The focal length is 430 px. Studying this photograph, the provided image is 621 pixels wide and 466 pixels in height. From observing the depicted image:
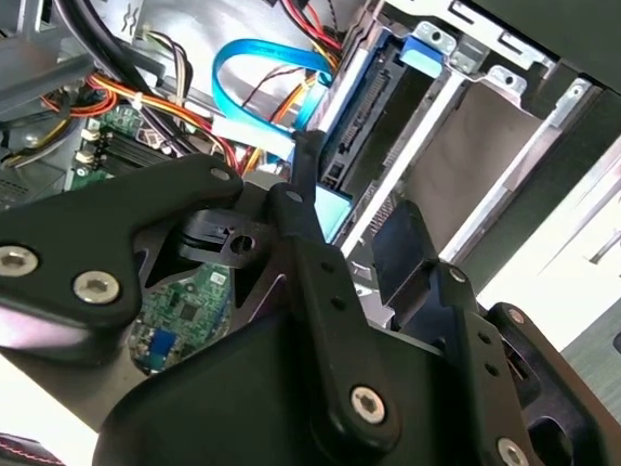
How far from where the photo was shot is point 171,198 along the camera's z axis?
0.092 metres

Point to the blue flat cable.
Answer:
(259, 48)

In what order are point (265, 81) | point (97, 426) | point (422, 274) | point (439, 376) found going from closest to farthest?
point (97, 426)
point (439, 376)
point (422, 274)
point (265, 81)

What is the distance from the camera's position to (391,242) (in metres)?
0.149

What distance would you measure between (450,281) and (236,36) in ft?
0.867

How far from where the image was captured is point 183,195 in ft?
0.311

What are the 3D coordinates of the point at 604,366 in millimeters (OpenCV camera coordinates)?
(1161, 529, 1659)

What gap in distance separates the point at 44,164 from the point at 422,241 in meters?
0.346

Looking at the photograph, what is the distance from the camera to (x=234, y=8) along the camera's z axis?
0.977ft

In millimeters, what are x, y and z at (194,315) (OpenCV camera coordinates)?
(-116, 83, 432)

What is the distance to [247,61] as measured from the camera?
317mm

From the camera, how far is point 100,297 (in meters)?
0.065

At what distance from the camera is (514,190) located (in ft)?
0.599

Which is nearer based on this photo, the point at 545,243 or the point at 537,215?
the point at 537,215

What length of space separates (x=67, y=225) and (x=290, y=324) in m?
0.043

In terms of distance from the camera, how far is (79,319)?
0.062 metres

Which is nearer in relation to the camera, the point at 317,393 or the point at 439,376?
the point at 317,393

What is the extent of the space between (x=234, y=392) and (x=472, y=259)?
0.520 ft
